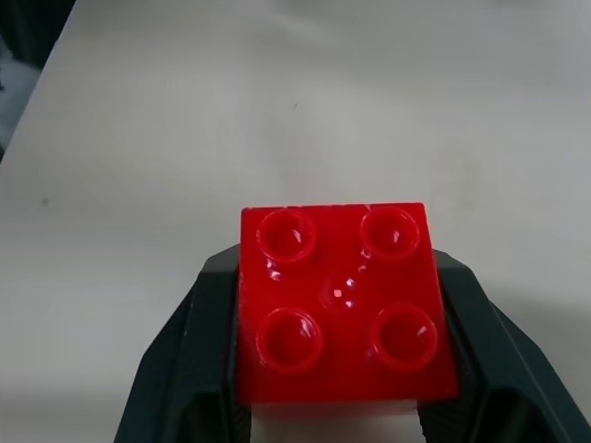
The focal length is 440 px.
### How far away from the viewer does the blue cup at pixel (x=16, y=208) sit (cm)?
I can't answer that: there isn't a blue cup in the photo.

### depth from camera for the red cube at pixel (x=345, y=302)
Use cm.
About 7 centimeters.

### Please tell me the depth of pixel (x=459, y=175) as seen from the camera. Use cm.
About 12 centimeters.

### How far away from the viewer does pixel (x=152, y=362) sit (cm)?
About 6 centimeters.

